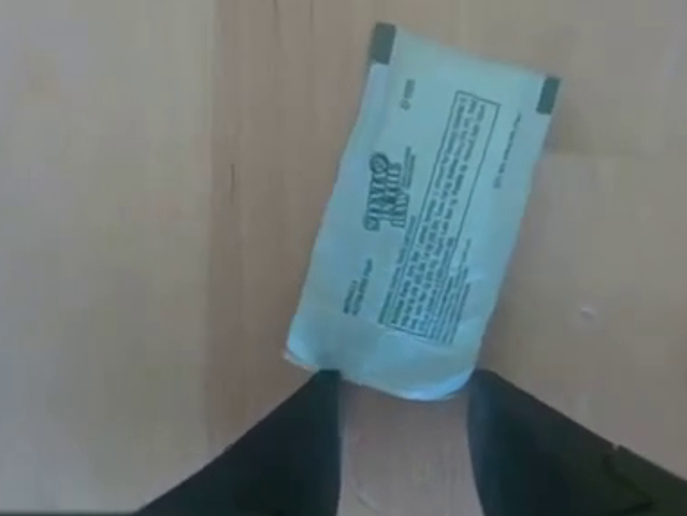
[INFO] longest side of the Stevia packet: 5.8 cm
[INFO] object width the Stevia packet: 3.2 cm
[INFO] camera depth of the Stevia packet: 9.7 cm
